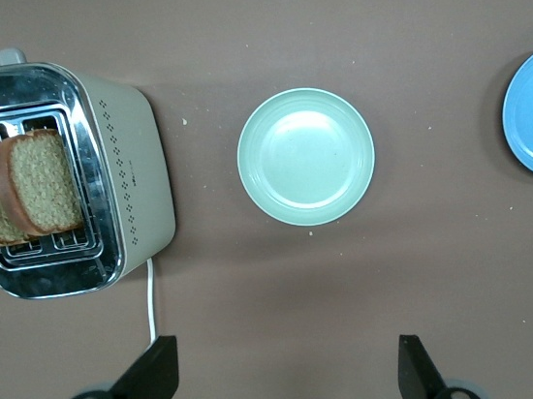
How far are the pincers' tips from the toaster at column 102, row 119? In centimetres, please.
35.9

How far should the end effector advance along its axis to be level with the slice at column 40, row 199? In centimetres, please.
21.0

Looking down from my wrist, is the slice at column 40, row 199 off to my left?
Yes.

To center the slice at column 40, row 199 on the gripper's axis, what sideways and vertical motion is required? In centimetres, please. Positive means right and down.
[-26.2, -4.6]

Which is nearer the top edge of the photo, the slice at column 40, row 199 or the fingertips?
The slice at column 40, row 199.

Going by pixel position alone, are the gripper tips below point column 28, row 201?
Yes.

